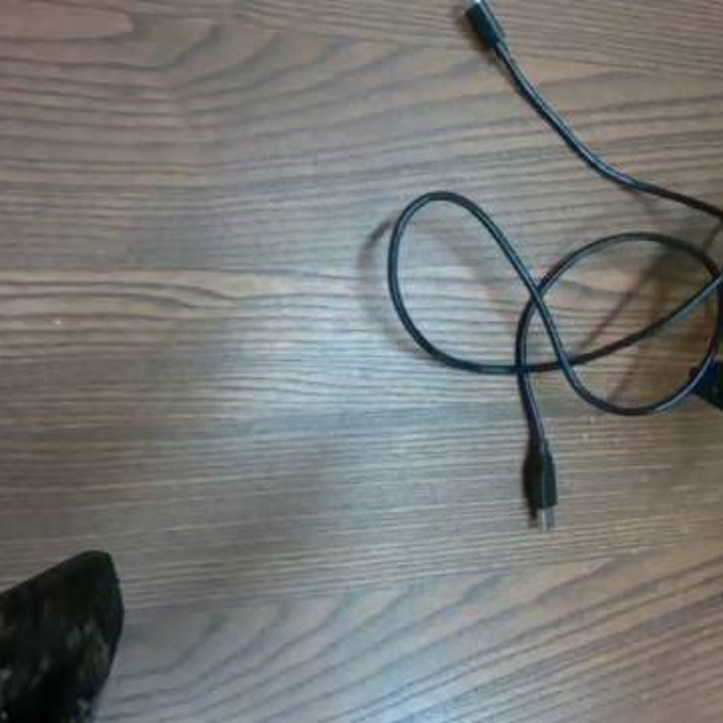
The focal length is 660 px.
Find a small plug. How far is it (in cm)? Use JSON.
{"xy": [541, 472], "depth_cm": 35.3}
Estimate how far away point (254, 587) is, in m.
0.313
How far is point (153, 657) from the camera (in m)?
0.298
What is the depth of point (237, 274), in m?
0.316
